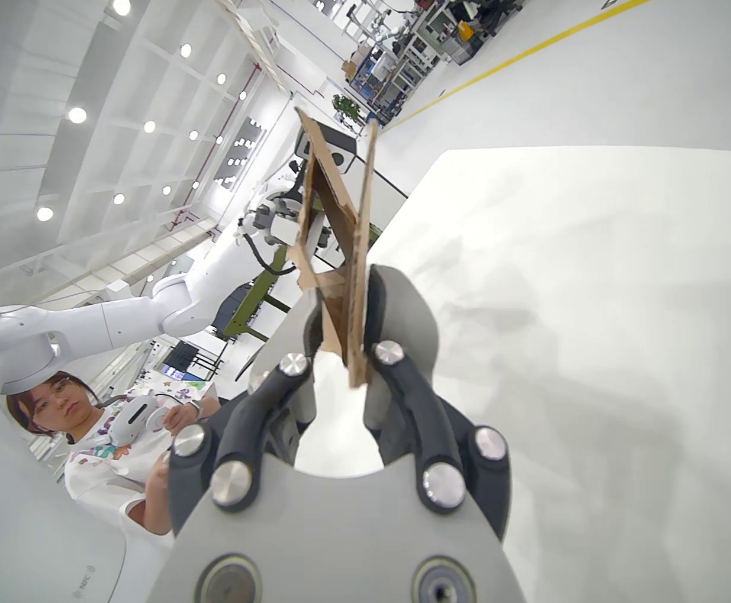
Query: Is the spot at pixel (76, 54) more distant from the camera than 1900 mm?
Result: Yes
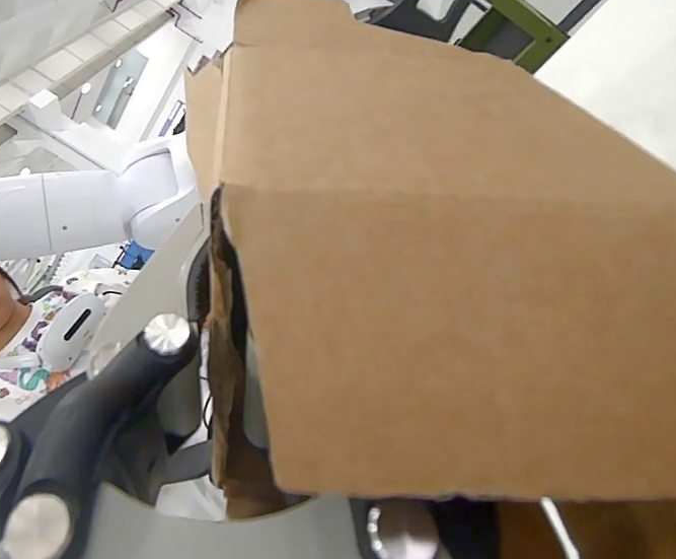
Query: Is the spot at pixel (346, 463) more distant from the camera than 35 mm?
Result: Yes
